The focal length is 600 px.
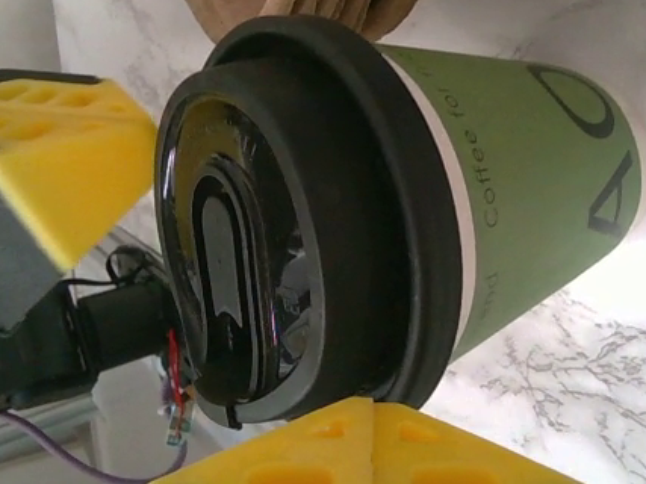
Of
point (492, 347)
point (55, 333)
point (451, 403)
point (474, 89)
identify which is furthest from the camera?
point (55, 333)

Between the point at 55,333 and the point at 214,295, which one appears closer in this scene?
the point at 214,295

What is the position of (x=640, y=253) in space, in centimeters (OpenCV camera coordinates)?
(9.6, 0.4, 17.4)

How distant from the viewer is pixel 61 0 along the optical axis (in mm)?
603

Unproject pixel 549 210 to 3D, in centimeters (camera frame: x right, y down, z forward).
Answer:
(4.8, -0.6, 12.2)

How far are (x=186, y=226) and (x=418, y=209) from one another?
0.201 ft

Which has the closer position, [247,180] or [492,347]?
[247,180]

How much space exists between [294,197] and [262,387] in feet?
0.132

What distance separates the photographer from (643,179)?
160 millimetres

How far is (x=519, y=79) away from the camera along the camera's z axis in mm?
133

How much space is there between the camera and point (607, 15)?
16.5 cm

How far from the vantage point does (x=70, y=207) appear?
15.0 centimetres

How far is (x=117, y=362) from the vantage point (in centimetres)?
48.7

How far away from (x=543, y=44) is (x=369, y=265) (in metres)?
0.128

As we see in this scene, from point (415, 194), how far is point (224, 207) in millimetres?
41

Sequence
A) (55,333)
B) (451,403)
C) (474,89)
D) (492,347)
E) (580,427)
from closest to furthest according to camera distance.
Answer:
(474,89), (580,427), (492,347), (451,403), (55,333)

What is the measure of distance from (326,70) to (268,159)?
0.73 inches

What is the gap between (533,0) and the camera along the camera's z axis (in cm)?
18.4

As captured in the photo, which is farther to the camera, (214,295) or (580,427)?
(580,427)

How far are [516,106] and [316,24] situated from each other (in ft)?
0.154

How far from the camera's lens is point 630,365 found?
0.186 meters

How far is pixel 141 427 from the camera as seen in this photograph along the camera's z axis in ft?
2.278

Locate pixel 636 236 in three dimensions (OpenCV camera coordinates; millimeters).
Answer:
(95, -1, 174)
